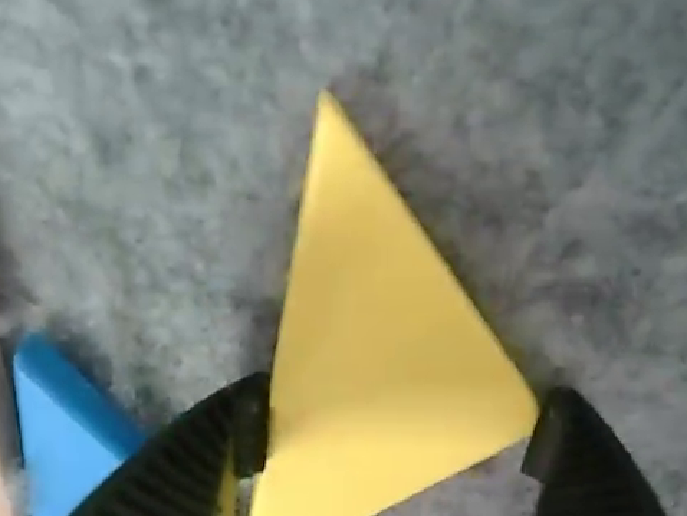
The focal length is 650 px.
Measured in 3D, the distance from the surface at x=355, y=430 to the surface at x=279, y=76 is 58 mm.
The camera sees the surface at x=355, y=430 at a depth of 109 mm.
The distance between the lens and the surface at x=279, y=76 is 93 mm.
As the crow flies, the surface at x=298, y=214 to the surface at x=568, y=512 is 57 mm.
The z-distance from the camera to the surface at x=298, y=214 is 101 mm.
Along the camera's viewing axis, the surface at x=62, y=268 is 106 mm out.
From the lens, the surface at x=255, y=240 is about 103 mm away.
